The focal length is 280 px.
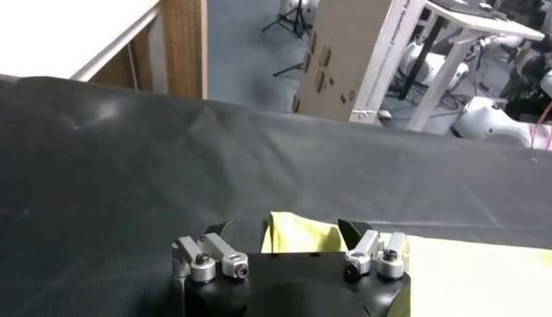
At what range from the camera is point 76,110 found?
29.0 cm

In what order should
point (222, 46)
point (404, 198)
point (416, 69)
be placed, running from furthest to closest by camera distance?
point (222, 46) → point (416, 69) → point (404, 198)

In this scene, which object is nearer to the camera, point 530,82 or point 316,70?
point 316,70

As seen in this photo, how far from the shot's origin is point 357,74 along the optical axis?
3.371ft

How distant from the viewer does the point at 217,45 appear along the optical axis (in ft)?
8.010

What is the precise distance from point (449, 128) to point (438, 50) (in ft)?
2.868

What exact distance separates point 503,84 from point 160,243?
3.746m

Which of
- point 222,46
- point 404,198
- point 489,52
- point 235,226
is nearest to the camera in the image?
point 235,226

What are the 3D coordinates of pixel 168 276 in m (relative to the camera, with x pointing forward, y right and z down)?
(0.187, -0.071, 0.078)

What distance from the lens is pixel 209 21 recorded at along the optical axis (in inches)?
112.32

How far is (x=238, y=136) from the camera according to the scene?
305 mm

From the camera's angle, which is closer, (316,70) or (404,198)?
(404,198)

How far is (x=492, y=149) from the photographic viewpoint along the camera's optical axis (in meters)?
0.379

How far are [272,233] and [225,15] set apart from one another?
3.310 m

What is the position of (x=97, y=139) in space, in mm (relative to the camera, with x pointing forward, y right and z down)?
(265, -168, -18)

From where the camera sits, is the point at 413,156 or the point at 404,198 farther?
the point at 413,156

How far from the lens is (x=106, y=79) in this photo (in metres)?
0.963

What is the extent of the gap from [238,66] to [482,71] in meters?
2.762

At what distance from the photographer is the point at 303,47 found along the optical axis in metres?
2.778

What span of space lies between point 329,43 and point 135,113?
113.8 cm

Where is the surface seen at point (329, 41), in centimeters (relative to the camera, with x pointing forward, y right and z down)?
(127.5, 23.9, -53.1)

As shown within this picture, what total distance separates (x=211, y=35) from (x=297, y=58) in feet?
2.653

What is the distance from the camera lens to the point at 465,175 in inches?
12.84
